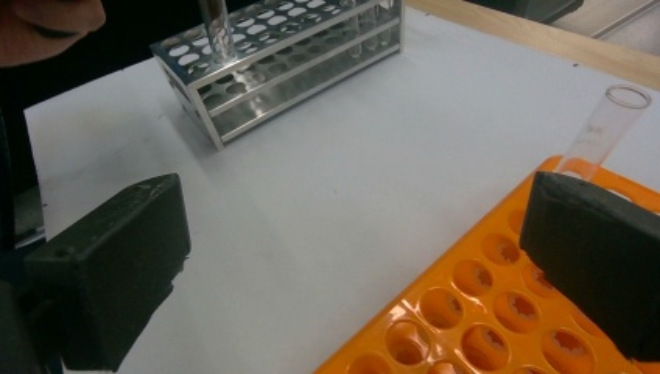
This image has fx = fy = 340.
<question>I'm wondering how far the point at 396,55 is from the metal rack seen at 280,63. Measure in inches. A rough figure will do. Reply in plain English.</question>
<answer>My estimate is 6in.</answer>
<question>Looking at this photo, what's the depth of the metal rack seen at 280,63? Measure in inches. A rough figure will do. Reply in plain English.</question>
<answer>13in or so.</answer>
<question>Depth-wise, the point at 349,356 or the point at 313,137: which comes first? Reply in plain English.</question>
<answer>Pretty sure it's the point at 349,356.</answer>
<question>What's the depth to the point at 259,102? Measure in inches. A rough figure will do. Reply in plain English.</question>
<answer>I'd say 13in.</answer>
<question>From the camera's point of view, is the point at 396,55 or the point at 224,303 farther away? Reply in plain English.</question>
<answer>The point at 396,55 is the more distant one.</answer>
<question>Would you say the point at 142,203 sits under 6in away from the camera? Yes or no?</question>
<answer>Yes.</answer>
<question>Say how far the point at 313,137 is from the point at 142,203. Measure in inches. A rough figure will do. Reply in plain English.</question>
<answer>About 10in apart.</answer>
